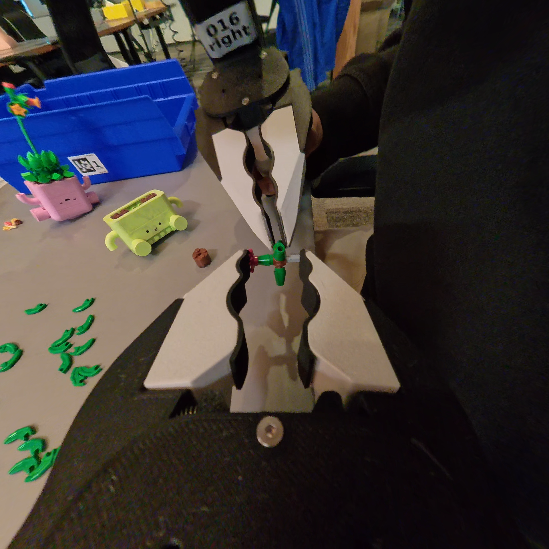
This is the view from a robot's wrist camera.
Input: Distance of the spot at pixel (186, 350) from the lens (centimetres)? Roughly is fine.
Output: 7 centimetres
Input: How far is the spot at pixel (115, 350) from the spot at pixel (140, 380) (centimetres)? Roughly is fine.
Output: 16 centimetres
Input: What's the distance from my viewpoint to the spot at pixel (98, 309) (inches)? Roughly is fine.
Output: 9 inches
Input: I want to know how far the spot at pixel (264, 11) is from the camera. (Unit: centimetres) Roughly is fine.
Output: 394 centimetres
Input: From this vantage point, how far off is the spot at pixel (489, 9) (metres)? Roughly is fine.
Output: 0.11 metres
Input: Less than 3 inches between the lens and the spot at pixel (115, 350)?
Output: No
